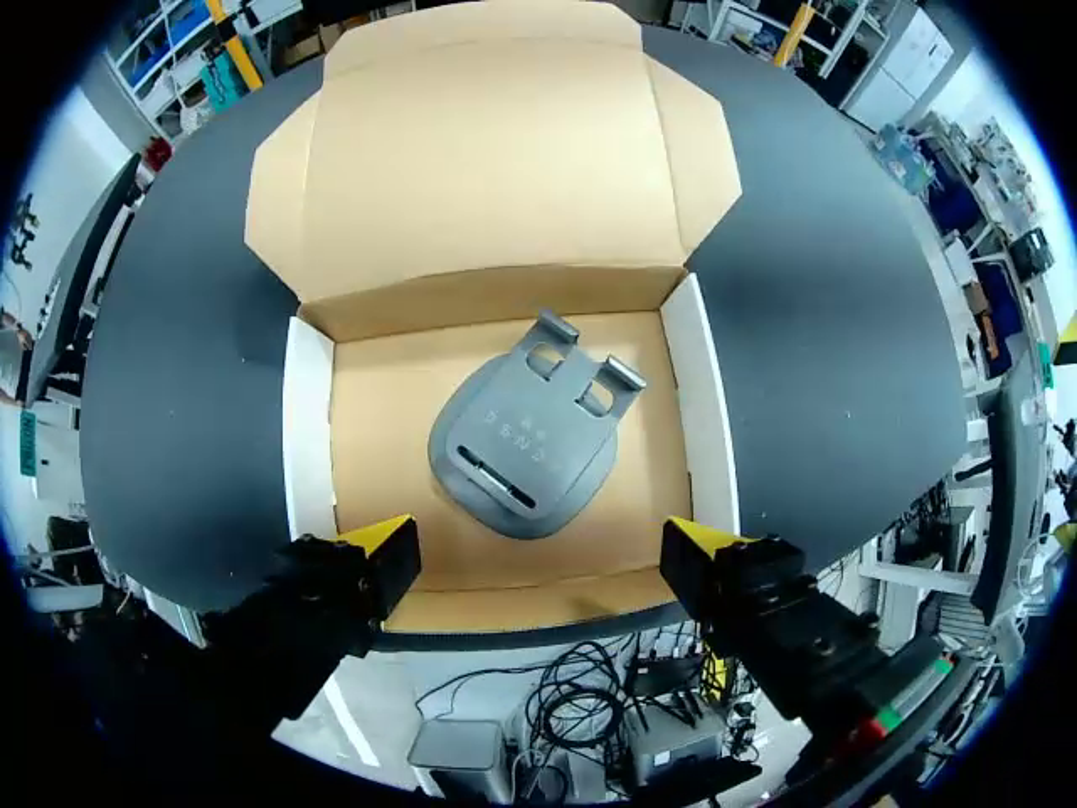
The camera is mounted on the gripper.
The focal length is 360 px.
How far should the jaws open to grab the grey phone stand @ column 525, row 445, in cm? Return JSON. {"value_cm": 8.3}
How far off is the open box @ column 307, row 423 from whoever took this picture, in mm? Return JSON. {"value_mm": 147}
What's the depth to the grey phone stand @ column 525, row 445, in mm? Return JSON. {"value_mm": 149}
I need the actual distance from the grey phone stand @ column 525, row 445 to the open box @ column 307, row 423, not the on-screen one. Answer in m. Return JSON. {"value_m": 0.108}
